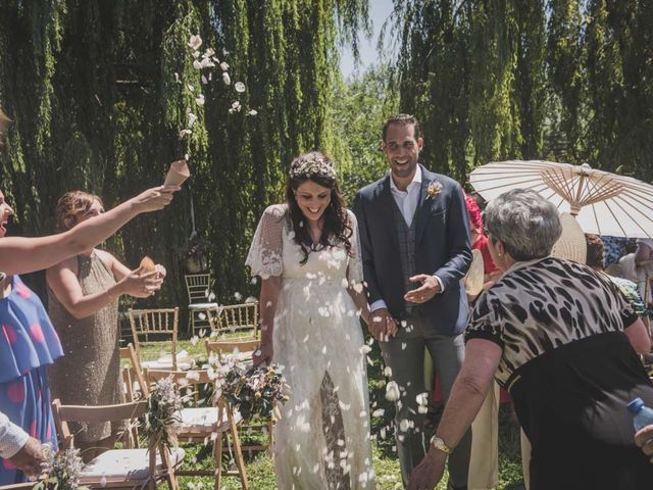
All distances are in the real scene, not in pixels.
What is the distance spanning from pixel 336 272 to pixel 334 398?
2.22 ft

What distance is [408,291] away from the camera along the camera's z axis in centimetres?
386

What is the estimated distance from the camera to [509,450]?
16.6 feet

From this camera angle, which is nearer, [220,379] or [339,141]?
[220,379]

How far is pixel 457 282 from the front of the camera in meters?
3.91

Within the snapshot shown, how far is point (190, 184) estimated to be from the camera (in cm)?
1099

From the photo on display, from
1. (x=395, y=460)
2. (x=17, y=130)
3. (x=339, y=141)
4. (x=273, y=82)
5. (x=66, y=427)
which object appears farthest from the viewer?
(x=339, y=141)

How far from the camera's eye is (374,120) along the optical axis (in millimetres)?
24391

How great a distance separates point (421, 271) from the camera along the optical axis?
3891 millimetres

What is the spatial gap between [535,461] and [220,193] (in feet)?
29.1

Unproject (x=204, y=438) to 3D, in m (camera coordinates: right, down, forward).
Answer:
(-0.83, 1.32, 4.82)

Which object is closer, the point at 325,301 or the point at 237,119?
the point at 325,301

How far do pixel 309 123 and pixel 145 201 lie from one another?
787 centimetres

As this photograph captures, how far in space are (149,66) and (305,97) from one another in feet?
7.64

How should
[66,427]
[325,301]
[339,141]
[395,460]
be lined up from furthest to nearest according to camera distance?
1. [339,141]
2. [395,460]
3. [325,301]
4. [66,427]

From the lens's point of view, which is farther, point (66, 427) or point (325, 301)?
point (325, 301)

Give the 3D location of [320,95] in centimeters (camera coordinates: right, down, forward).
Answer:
(-8, -218, 1026)

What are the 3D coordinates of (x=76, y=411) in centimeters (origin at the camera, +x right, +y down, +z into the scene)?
(-116, 77, 326)

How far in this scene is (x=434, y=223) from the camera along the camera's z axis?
3.91 metres

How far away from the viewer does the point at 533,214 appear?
7.81ft

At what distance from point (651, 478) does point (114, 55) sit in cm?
961

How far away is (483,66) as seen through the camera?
31.4 ft

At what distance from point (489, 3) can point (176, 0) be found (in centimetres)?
431
